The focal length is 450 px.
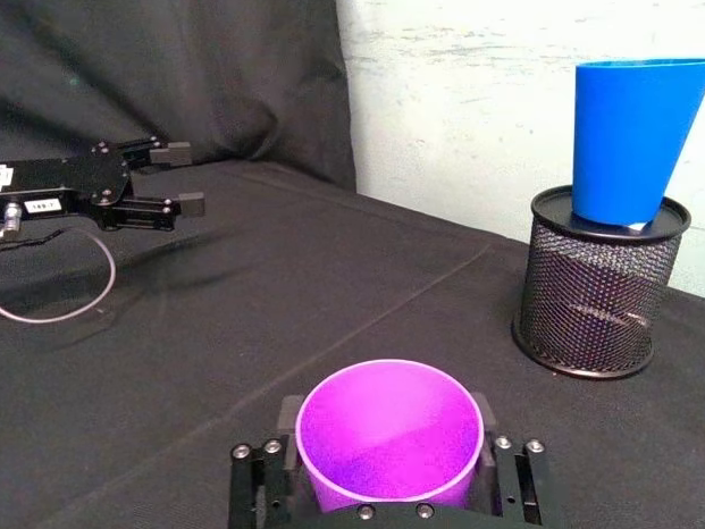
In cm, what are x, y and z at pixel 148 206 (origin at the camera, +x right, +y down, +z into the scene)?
(-15.3, -4.4, 33.3)

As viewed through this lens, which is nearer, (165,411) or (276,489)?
(276,489)

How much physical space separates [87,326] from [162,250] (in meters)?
0.144

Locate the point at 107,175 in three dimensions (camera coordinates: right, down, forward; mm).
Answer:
(-188, -68, 339)

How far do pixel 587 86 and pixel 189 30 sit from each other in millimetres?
653

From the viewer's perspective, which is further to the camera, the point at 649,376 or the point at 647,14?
the point at 647,14

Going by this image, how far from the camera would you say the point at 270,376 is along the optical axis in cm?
29.8

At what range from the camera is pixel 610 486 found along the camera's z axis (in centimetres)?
21.3

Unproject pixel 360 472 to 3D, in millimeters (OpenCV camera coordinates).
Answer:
(3, 78, 166)

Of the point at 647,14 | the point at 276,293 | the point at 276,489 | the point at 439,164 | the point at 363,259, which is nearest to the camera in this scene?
the point at 276,489

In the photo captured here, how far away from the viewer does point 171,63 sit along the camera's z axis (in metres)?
0.704

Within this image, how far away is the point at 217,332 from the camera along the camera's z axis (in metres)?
0.346

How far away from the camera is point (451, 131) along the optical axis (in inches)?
31.51

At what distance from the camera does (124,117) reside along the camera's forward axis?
0.713m

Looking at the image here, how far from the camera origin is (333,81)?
2.729ft

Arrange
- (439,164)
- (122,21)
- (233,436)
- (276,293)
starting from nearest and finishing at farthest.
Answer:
(233,436) < (276,293) < (122,21) < (439,164)

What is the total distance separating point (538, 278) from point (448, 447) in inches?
6.08

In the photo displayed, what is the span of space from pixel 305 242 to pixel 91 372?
0.244m

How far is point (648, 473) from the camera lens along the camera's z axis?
0.217 metres

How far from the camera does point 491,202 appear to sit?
78.9cm

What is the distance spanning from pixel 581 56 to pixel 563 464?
0.564 m

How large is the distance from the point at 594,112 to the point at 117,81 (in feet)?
2.285

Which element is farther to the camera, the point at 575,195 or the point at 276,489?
the point at 575,195
